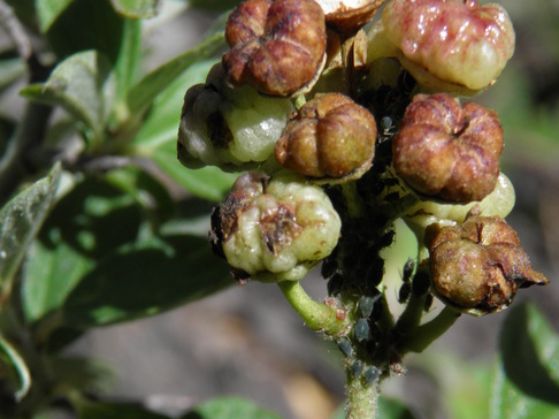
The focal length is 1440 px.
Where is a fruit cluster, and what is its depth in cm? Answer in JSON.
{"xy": [361, 135], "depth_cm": 9.2}
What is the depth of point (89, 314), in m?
0.132
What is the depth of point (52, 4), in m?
0.125
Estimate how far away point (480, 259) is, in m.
0.094
